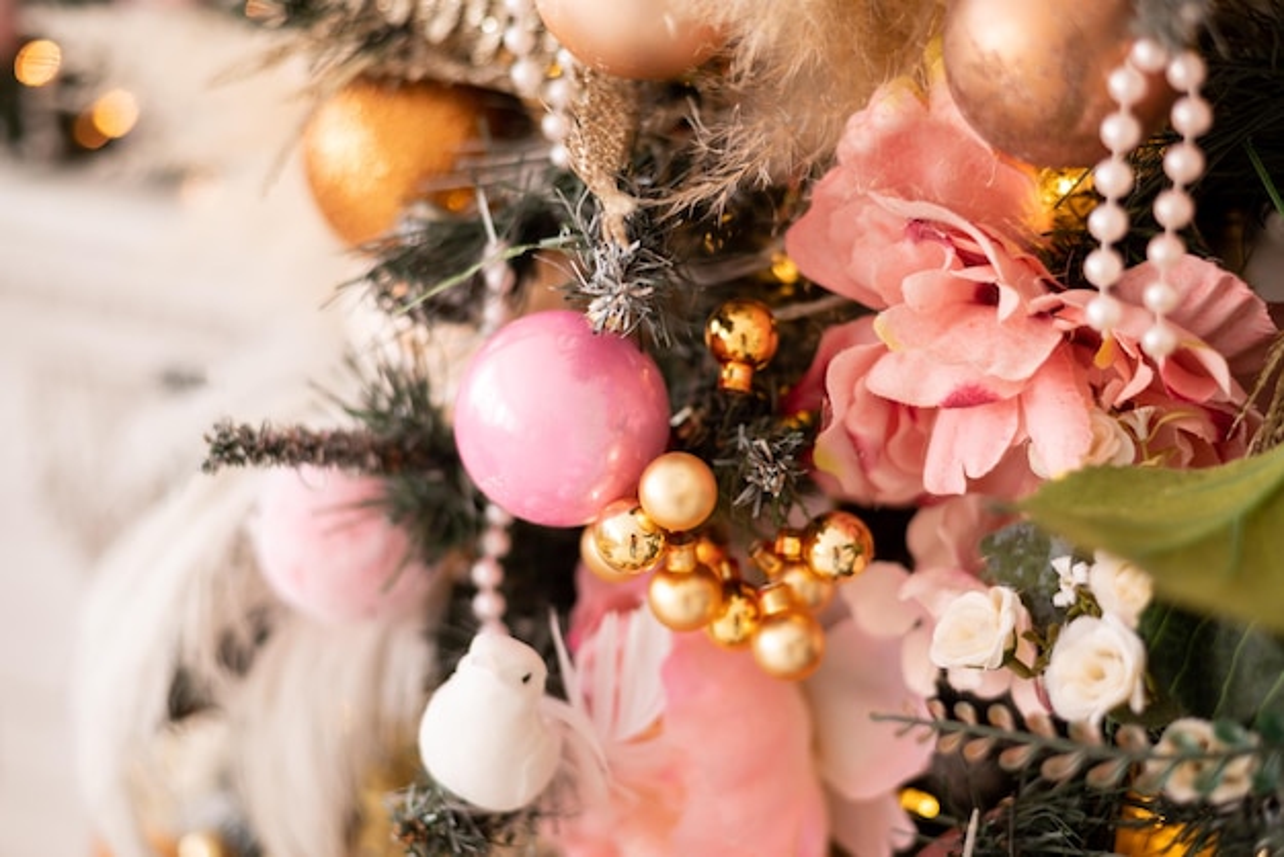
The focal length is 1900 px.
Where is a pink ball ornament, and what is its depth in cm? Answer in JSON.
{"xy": [558, 419], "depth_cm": 49.1}
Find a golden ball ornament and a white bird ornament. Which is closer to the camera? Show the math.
Golden ball ornament: at (388, 150), depth ~ 56.6 cm
White bird ornament: at (493, 726), depth ~ 50.5 cm
Compare the depths: 50.5 < 56.6
Closer to the camera: white bird ornament
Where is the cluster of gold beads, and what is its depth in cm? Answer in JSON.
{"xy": [718, 575], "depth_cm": 52.9}
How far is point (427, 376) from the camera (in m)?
0.571
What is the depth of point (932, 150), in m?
0.486
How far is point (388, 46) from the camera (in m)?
0.567
